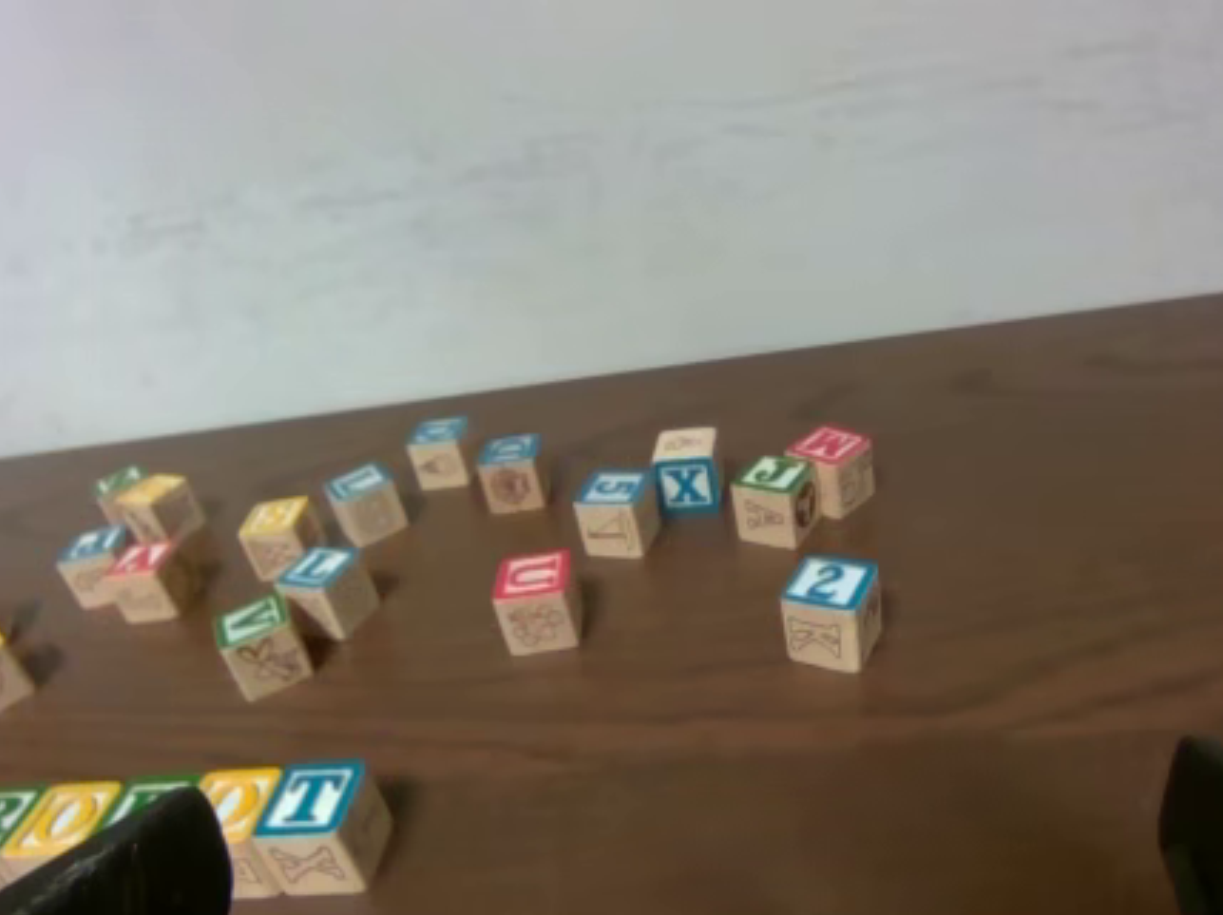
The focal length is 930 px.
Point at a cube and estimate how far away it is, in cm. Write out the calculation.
Position in the image: (537, 585)
Edges: (531, 557), (544, 650)
Apparent size = √((544 - 531)² + (650 - 557)²) = 94 px
Physical size ≈ 3.9 cm
Distance from the camera = focal length × physical size / apparent size = 930 × 3.9 / 94 = 38.6 cm
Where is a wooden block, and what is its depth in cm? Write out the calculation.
Position in the image: (833, 588)
Edges: (831, 560), (831, 668)
Apparent size = 668 - 560 = 108 px
Physical size ≈ 4.1 cm
Distance from the camera = focal length × physical size / apparent size = 930 × 4.1 / 108 = 35.3 cm
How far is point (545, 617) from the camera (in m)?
0.381
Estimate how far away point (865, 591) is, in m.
0.338
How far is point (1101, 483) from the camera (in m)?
0.424
